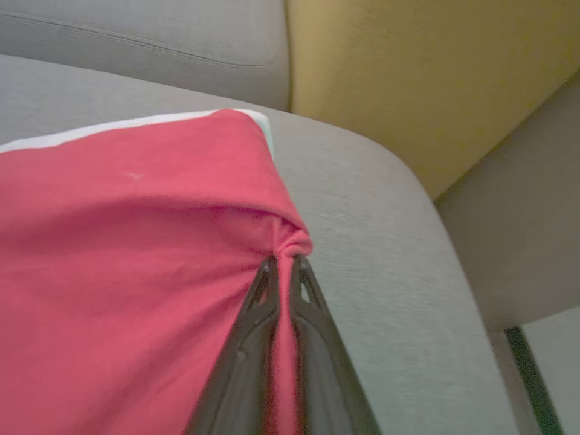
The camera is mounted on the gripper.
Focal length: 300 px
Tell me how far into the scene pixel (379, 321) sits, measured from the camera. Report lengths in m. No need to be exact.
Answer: 0.19 metres
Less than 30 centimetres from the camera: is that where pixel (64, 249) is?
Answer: yes
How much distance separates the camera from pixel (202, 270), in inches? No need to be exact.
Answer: 6 inches
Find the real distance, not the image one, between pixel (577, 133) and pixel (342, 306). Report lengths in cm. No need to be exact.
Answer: 43 centimetres
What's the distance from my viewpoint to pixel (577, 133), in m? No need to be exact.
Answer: 0.39 metres
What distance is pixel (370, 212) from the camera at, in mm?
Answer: 264 millimetres
